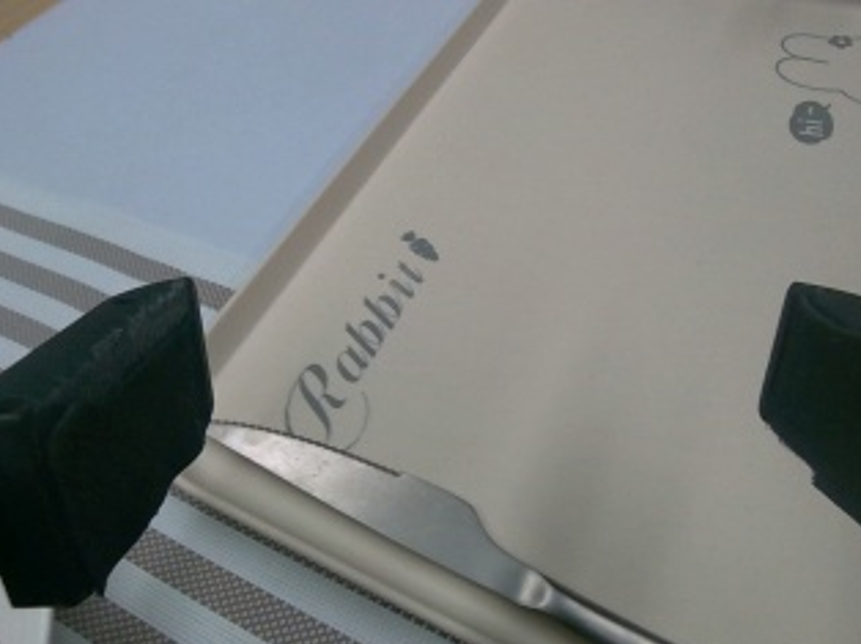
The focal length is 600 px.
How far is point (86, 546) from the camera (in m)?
0.062
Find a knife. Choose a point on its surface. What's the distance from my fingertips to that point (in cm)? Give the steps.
Where the fingertips would meet: pixel (497, 339), depth ≈ 11.2 cm
Knife: pixel (401, 505), depth ≈ 18.6 cm
Ahead = object depth − fingertip depth = 18.6 − 11.2 = 7.4 cm
Right of the fingertips ≈ -2.3 cm
Down from the fingertips ≈ 5.3 cm
Distance = √(ahead² + right² + down²) = √(7.4² + (-2.3)² + 5.3²) = 9.4 cm
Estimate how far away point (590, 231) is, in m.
0.249
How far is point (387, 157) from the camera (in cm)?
28.0
